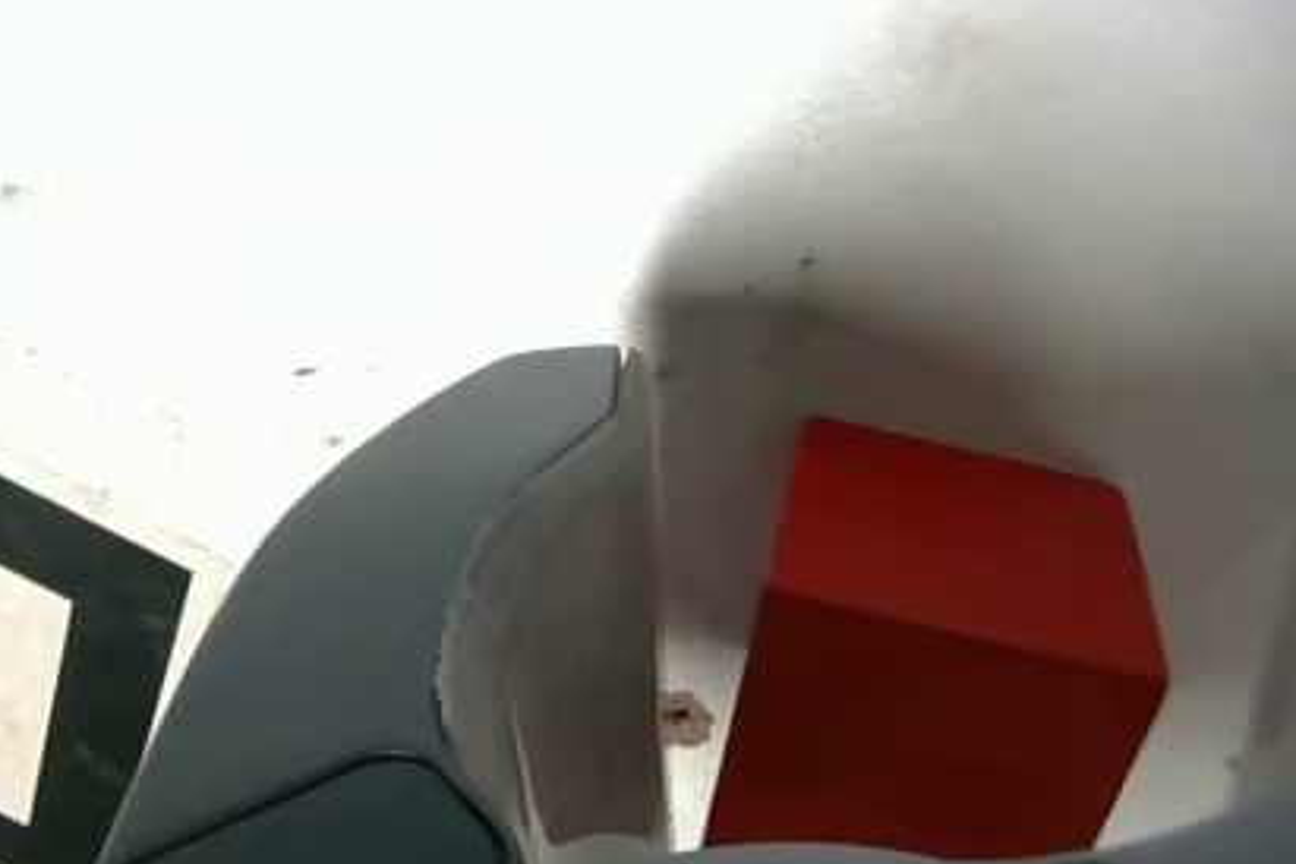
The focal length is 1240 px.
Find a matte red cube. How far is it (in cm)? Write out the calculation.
Position in the image: (953, 679)
Edge pixels: (753, 627), (1153, 718)
Size in the image = √((1153 − 753)² + (718 − 627)²) = 410 px
True size ≈ 4.0 cm
Depth = focal length × true size / size in the image = 1240 × 4.0 / 410 = 12.1 cm
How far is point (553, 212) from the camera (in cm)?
15.0
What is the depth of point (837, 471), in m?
0.144
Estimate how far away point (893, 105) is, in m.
0.135
